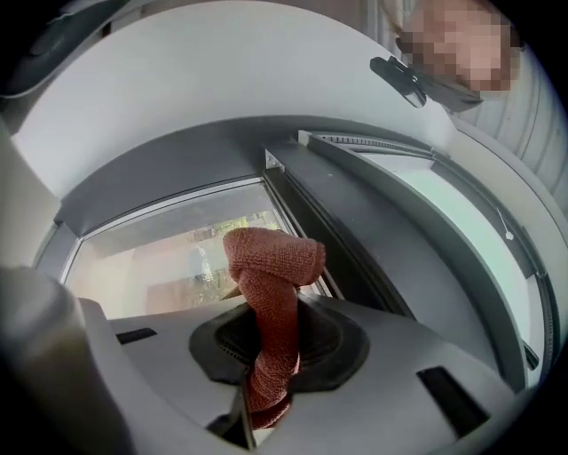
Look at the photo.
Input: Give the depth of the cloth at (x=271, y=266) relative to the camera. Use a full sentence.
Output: Along the camera's viewing axis, the cloth at (x=271, y=266) is 78 mm out.
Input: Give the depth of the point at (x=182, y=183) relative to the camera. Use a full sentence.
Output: Along the camera's viewing axis, the point at (x=182, y=183) is 226 mm out.
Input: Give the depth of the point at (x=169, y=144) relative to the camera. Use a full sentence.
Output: Along the camera's viewing axis, the point at (x=169, y=144) is 179 mm out.
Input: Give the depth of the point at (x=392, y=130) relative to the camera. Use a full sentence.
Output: Along the camera's viewing axis, the point at (x=392, y=130) is 338 mm out.
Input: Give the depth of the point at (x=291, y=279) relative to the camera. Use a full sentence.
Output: Along the camera's viewing axis, the point at (x=291, y=279) is 79 mm out.
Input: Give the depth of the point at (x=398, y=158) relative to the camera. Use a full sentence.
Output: Along the camera's viewing axis, the point at (x=398, y=158) is 332 mm out.
